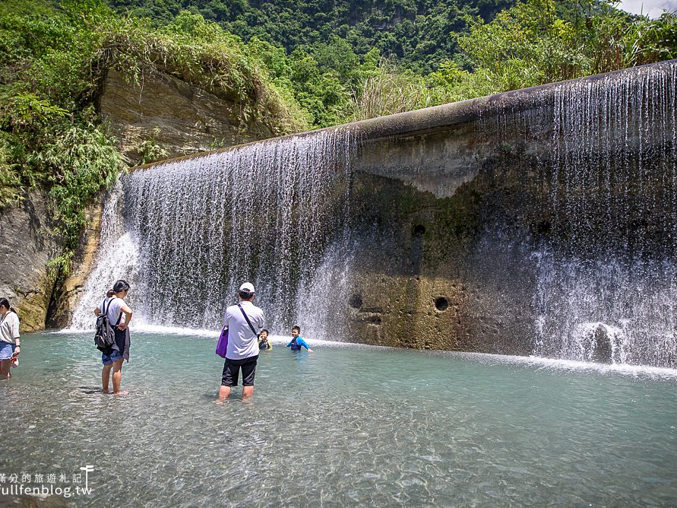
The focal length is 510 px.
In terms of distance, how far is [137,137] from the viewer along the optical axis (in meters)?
14.4

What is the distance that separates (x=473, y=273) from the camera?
26.2ft

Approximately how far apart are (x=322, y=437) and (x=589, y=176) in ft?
18.9

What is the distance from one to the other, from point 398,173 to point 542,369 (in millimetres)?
4214

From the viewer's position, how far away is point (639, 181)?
6972 mm

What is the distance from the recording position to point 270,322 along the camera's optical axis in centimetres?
987

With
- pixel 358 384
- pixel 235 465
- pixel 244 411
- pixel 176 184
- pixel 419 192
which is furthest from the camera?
pixel 176 184

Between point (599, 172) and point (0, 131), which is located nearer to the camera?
point (599, 172)

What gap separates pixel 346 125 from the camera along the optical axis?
9444 millimetres

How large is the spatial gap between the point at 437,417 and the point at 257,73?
568 inches

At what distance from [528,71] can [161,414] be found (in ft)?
35.3

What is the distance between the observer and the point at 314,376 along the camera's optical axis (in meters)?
5.79

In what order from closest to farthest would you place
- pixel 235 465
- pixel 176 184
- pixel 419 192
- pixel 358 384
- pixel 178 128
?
pixel 235 465, pixel 358 384, pixel 419 192, pixel 176 184, pixel 178 128

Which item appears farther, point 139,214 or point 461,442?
point 139,214

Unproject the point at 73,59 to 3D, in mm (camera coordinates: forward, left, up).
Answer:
(14472, 7376, 5403)

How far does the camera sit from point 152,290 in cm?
1147

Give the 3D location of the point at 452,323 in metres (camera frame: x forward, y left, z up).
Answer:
(7.93, -1.77, -1.08)

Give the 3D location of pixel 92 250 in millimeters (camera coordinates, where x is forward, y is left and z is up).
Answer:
(11804, 5590, 77)

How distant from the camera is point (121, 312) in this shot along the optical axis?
4.78m

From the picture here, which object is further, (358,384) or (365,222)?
(365,222)

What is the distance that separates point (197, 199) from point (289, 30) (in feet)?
123

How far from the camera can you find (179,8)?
117 feet

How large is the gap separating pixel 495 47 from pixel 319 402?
15646 mm
